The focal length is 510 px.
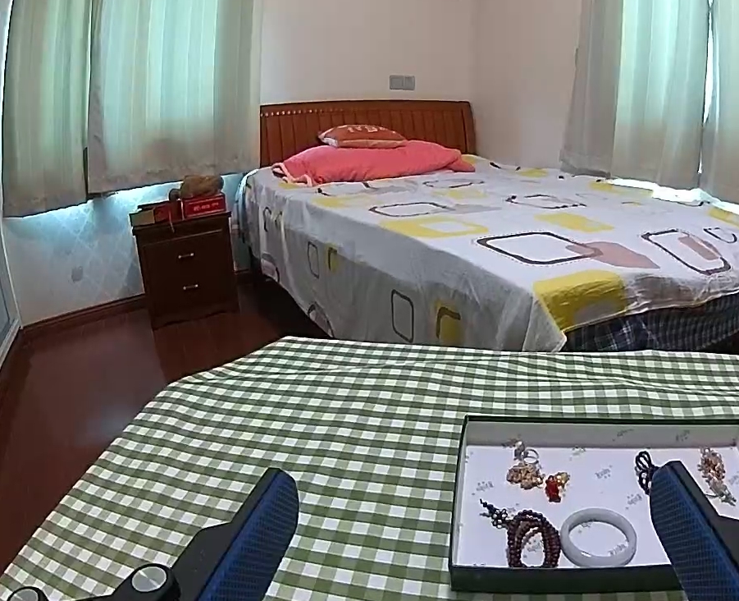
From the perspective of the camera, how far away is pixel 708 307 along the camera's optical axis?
1.032m

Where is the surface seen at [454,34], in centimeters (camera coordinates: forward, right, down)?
(289.9, 46.8, -172.0)

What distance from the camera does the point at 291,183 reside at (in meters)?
2.260

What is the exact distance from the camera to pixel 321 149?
2444mm

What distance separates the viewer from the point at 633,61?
1818 millimetres

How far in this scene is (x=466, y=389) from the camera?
25.28 inches

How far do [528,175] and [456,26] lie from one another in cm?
131.7

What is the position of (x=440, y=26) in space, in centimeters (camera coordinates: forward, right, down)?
(285.3, 37.0, -174.8)

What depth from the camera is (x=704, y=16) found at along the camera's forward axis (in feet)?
4.897

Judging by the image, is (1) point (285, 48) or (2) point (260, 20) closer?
(2) point (260, 20)

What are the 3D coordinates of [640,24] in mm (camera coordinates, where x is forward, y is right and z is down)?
(1743, 1109, -1261)

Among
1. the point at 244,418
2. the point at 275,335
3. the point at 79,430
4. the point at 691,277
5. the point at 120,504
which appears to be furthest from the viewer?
the point at 275,335

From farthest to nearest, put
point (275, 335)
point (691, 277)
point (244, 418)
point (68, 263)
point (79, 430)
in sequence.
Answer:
1. point (68, 263)
2. point (275, 335)
3. point (79, 430)
4. point (691, 277)
5. point (244, 418)

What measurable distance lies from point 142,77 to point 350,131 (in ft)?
3.647

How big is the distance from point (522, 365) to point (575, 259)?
353 millimetres

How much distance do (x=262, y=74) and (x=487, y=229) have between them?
6.252 feet

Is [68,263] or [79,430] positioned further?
[68,263]

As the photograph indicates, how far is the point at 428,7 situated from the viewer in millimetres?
2777

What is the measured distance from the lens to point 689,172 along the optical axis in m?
1.750

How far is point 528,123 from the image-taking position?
2.671 metres

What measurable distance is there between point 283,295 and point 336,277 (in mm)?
1097

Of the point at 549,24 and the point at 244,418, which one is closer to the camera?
the point at 244,418

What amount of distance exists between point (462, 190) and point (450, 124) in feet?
4.430
